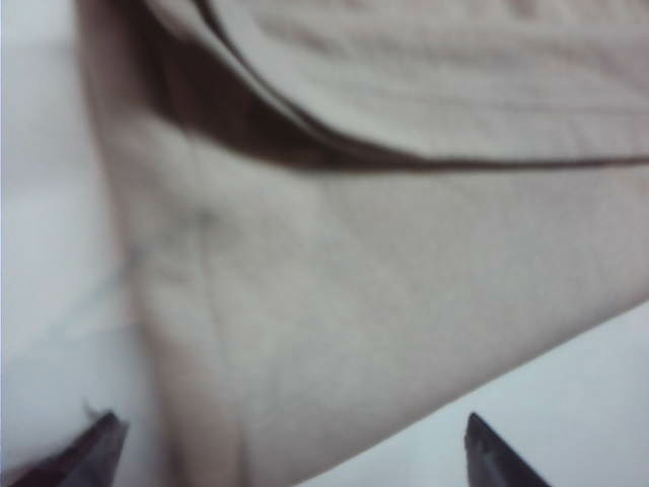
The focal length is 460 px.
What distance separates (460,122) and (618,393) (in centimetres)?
12.6

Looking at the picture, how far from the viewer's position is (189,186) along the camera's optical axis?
0.115 metres

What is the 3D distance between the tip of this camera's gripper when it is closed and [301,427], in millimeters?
33

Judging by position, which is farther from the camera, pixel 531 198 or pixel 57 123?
pixel 531 198

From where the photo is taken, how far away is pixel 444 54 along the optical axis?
151 millimetres

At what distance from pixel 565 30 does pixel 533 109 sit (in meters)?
0.038

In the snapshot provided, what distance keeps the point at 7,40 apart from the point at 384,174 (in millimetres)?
99

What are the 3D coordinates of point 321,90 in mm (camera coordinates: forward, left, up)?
(131, 3, 44)

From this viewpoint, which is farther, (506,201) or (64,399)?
(506,201)

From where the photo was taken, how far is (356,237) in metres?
0.135

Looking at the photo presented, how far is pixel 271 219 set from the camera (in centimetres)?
12.4

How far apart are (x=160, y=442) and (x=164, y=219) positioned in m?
0.054

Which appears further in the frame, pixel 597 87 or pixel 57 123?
pixel 597 87

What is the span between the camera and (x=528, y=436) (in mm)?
162

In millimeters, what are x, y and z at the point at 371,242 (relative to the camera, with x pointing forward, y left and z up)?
(137, -12, 1)

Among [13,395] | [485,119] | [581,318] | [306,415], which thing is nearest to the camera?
[13,395]

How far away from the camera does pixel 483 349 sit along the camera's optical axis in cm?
15.5

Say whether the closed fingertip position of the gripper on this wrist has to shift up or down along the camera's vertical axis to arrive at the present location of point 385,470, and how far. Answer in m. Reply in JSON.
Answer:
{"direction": "down", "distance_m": 0.029}

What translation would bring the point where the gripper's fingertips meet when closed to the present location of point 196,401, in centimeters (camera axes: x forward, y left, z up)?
(2.0, 2.5, -0.1)

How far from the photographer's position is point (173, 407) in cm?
11.2

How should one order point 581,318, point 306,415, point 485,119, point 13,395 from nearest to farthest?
point 13,395 < point 306,415 < point 485,119 < point 581,318

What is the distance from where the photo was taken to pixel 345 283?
0.438 feet

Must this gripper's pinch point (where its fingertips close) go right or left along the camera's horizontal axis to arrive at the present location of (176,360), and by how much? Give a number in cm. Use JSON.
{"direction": "left", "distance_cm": 2.9}

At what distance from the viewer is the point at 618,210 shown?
7.38 inches

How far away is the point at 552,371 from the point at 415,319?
0.063m

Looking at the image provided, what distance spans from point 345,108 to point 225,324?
0.229 feet

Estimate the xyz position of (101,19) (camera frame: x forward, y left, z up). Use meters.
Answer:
(0.108, 0.054, 0.052)
